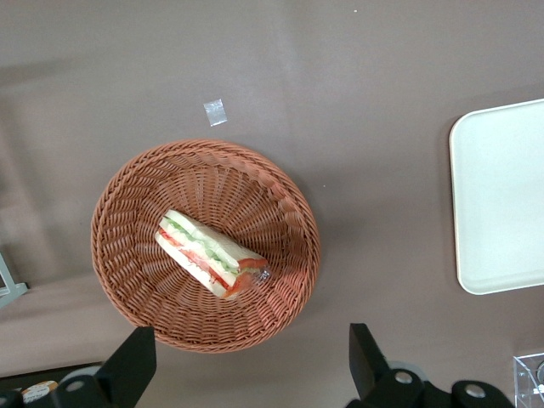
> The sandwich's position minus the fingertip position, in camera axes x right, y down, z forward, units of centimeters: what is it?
(-6.4, 0.1, 22.4)
